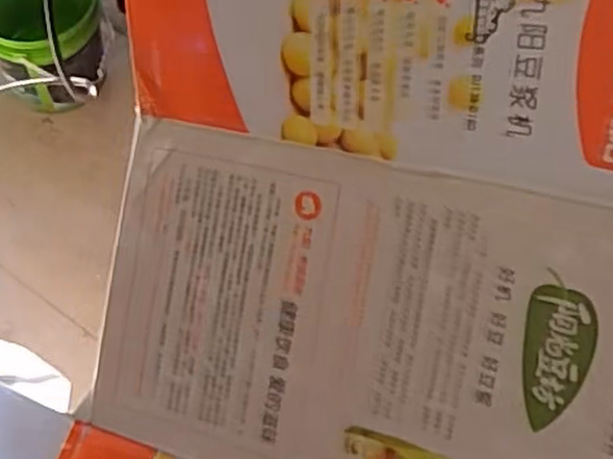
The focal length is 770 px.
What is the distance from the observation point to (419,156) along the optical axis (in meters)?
0.456

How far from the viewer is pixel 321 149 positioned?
1.576 feet

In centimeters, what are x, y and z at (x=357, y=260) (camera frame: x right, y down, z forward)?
(3.0, 1.8, 48.2)

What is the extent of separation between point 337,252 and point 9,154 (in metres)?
1.262

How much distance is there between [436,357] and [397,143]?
0.128 meters

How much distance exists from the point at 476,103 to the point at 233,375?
0.770 ft

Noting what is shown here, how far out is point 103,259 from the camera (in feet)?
4.946

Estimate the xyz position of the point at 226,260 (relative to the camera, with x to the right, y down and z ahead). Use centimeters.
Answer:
(-5.3, 2.0, 51.3)

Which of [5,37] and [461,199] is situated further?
[5,37]

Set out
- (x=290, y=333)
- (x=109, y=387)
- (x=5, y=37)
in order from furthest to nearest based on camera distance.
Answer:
1. (x=5, y=37)
2. (x=109, y=387)
3. (x=290, y=333)

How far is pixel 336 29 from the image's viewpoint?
0.433 m

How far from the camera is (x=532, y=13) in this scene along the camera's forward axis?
0.389 meters

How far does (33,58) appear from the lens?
1.453 m

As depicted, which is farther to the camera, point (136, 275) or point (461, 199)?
point (136, 275)

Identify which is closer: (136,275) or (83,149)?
(136,275)

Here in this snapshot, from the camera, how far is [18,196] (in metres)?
1.530

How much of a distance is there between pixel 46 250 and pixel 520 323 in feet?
3.982

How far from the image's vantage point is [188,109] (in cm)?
52.2

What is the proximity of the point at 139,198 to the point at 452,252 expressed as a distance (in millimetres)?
211

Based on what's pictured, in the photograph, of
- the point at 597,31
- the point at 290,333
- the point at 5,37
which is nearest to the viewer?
the point at 597,31

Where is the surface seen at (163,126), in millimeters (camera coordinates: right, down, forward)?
(-96, -69, 513)

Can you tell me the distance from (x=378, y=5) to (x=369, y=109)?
6.3 cm

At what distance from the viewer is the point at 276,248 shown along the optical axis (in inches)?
19.75
